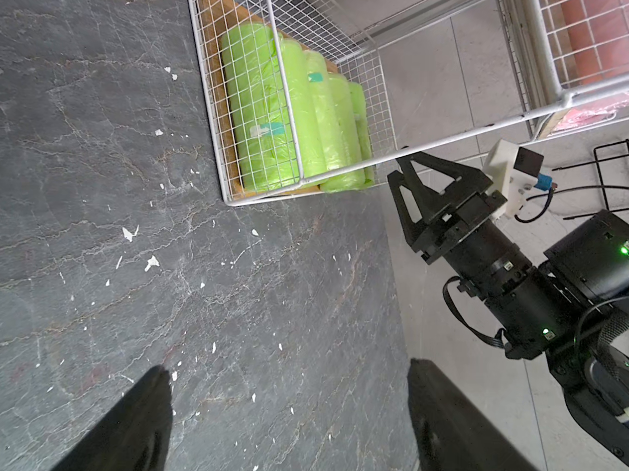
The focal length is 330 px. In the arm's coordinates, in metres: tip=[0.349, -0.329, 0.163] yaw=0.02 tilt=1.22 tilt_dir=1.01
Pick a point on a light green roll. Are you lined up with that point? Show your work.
Light green roll: pixel (357, 94)
Spot straight below the gripper: (55, 377)
Error right in the image ≈ 0.267 m
Error up in the image ≈ 0.325 m
Image right, in the arm's axes = (cos(yaw), sin(yaw)) = (cos(0.02), sin(0.02)) = (1.000, 0.020)
Image up, in the arm's axes = (-sin(yaw), cos(yaw)) = (-0.020, 1.000)
Move = error right × image right + error up × image up = 0.267 × (1.000, 0.020) + 0.325 × (-0.020, 1.000) = (0.261, 0.330) m
Goal = tip + move = (0.349, -0.329) + (0.261, 0.330) = (0.610, 0.001) m
Distance to move = √(0.261² + 0.330²) = 0.421 m
Lined up (within 0.02 m)? 0.421 ≥ 0.02, so no
